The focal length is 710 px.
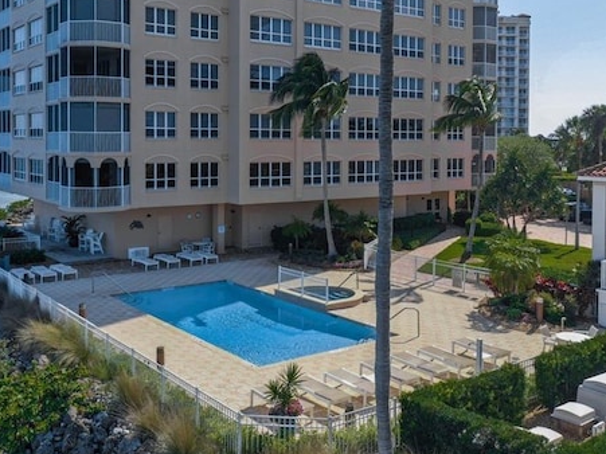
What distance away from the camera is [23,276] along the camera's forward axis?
2960 centimetres

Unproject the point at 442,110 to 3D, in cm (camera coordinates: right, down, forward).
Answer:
(865, -720, 4402)

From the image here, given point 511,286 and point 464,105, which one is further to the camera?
point 464,105

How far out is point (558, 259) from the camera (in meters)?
33.8

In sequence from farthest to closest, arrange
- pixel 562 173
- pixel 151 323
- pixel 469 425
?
pixel 562 173
pixel 151 323
pixel 469 425

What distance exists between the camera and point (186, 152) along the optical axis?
34.7m

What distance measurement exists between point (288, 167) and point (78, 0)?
42.4 feet

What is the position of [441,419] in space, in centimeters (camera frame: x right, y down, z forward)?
(236, 329, 1230)

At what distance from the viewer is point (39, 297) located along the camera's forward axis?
74.7 feet

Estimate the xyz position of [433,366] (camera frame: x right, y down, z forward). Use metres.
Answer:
(3.21, 3.42, 17.69)

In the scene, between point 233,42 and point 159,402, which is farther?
point 233,42

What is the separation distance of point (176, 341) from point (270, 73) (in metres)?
18.3

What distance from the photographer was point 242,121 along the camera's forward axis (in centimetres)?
3518

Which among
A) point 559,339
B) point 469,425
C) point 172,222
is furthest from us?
point 172,222

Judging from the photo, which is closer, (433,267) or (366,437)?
(366,437)

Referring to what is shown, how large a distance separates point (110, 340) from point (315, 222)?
22.4 metres

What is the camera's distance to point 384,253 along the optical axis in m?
10.5

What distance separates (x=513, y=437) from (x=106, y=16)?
26.6 metres

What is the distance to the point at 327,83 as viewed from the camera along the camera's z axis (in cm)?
3189

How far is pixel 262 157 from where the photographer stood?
36135 millimetres

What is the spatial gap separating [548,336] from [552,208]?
1673 cm

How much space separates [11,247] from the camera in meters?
34.4

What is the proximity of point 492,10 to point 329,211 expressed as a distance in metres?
20.0
